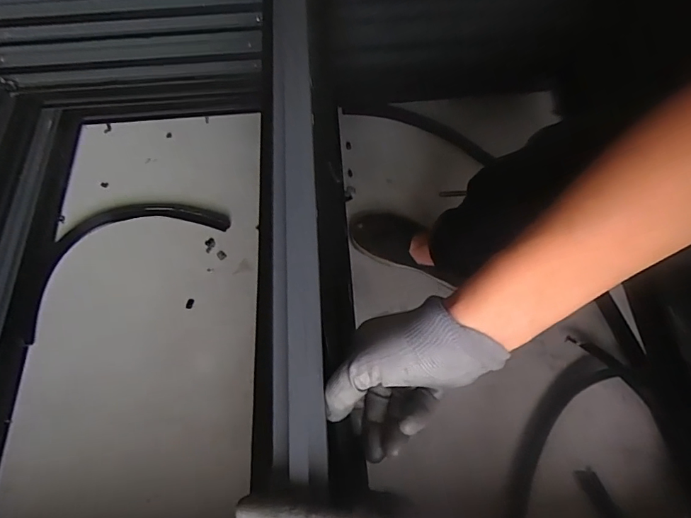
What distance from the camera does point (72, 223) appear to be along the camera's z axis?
94.8 centimetres

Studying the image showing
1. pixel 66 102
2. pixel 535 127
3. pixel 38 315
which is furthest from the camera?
pixel 535 127

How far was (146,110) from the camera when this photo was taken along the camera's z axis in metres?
1.03

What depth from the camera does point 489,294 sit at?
0.29 meters

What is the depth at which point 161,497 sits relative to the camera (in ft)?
2.31

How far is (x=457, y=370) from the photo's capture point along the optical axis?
302mm

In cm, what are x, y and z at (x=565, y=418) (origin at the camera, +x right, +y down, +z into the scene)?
(36.0, 26.2, 75.2)

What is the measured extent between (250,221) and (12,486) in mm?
586

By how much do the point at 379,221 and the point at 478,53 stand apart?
1.306 ft

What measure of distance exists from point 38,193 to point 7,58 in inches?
11.22

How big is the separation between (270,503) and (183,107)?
0.96 meters

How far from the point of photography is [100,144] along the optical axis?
1061 mm

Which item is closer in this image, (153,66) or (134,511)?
(134,511)

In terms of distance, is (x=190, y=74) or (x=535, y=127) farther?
(x=535, y=127)

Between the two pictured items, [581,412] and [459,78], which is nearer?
[581,412]

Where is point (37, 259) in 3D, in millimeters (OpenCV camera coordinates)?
(-577, 1, 858)

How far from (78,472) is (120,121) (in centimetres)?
74.6

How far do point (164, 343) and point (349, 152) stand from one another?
1.778 ft

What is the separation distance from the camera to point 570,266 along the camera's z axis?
0.941 ft

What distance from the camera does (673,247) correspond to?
0.960 feet

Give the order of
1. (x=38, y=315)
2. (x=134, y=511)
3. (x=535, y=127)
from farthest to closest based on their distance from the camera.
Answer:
(x=535, y=127)
(x=38, y=315)
(x=134, y=511)

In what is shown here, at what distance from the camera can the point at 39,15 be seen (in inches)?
32.08

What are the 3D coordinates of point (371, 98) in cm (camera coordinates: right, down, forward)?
(5.9, -36.9, 105.2)
